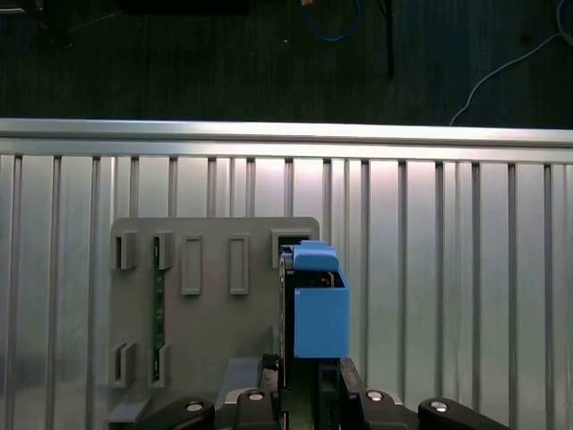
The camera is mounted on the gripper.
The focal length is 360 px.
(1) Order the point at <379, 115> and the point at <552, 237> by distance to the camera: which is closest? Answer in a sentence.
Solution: Of the point at <379, 115> and the point at <552, 237>, the shallower in depth is the point at <552, 237>.
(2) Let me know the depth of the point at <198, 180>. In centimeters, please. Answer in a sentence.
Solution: The z-distance from the camera to the point at <198, 180> is 36.2 cm.
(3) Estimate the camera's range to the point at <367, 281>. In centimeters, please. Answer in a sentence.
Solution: The photo places the point at <367, 281> at a depth of 36.8 cm.
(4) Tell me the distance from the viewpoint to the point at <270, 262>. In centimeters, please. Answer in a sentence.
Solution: The point at <270, 262> is at a depth of 35.3 cm.
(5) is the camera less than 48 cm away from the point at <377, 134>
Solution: Yes
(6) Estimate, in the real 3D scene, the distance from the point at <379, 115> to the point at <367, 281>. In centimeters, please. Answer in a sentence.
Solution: The vector from the point at <379, 115> to the point at <367, 281> has a length of 94.3 cm.
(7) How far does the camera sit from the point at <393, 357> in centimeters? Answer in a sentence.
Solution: The range from the camera to the point at <393, 357> is 36.5 cm.
